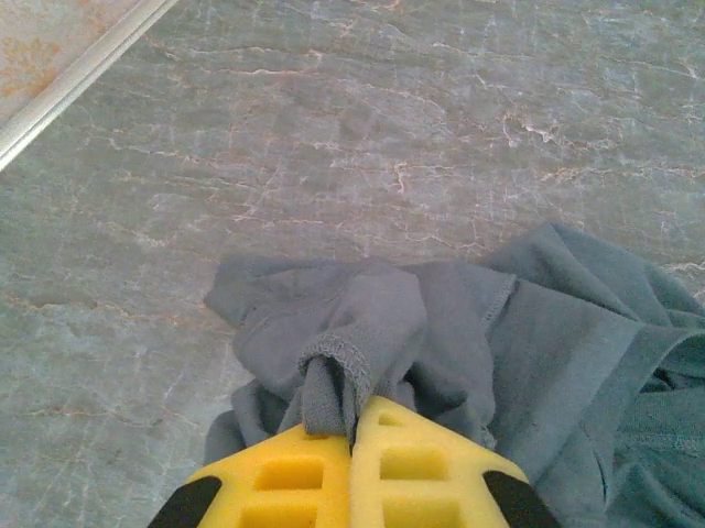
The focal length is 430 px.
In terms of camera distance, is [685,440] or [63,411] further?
[63,411]

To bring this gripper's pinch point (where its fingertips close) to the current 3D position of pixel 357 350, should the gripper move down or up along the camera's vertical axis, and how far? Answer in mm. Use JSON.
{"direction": "up", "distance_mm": 17}

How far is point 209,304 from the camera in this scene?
250mm

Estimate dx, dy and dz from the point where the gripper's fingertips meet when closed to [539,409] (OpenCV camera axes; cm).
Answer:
(8.0, 2.6, 8.8)

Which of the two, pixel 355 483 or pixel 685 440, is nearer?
pixel 355 483

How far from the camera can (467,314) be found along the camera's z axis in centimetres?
20.2

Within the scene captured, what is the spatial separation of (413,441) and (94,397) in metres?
0.22

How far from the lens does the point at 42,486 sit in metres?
0.21

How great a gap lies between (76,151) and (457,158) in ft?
0.83

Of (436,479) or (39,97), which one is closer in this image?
(436,479)

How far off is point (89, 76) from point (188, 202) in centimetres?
13.5

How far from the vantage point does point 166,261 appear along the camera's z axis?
259 millimetres

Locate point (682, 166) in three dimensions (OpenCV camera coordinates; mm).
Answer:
(230, -68, 295)

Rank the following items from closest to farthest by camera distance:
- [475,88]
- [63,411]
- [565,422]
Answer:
[565,422]
[63,411]
[475,88]

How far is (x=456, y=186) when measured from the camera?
0.28 metres

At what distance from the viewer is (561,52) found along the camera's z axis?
1.076 ft

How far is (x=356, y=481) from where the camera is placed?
6.2 cm

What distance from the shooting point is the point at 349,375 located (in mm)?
84

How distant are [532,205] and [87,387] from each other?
0.28 m

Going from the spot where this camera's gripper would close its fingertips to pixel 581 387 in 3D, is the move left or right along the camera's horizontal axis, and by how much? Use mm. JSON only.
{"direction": "right", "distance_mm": 97}

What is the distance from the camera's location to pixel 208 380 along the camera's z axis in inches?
9.28

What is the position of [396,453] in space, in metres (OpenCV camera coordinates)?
(0.008, 0.031, 0.071)

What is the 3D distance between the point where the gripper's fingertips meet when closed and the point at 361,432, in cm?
1.7

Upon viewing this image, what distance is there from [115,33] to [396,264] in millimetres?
284

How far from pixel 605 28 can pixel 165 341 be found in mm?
395

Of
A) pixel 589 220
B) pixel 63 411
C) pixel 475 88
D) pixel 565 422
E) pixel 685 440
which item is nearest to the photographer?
pixel 565 422

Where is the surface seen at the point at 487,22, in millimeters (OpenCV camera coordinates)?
(110, -191, 337)
